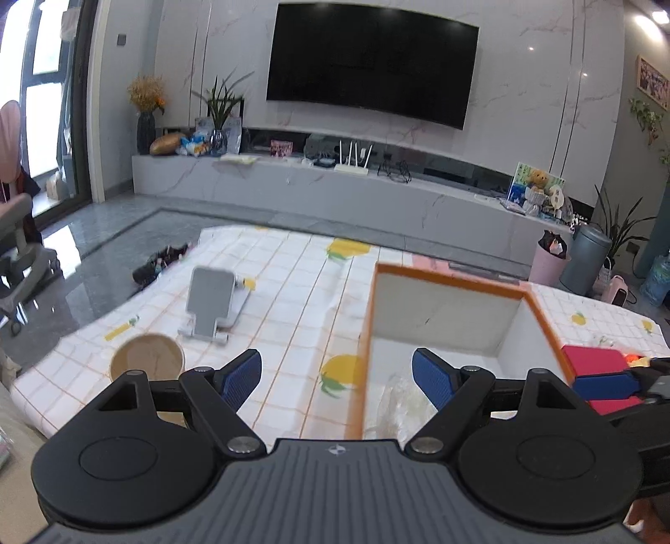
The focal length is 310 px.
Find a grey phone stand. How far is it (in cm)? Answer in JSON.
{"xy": [211, 303], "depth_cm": 38.7}
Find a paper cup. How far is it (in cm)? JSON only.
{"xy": [146, 362], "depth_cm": 25.4}
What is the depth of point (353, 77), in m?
1.528
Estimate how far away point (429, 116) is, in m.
1.572
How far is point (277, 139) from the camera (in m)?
1.905
